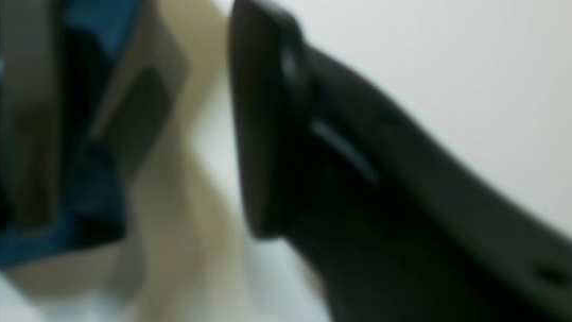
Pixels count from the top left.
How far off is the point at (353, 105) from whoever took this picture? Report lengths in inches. Approx. 3.4 in.
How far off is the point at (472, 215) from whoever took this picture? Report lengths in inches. Approx. 2.7 in.
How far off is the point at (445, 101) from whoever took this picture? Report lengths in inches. Approx. 5.9 in.
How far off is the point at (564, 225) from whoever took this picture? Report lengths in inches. Approx. 6.0 in.
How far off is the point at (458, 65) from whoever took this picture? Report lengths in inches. Approx. 5.9 in.
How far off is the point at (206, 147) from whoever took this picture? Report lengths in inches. Approx. 5.8 in.
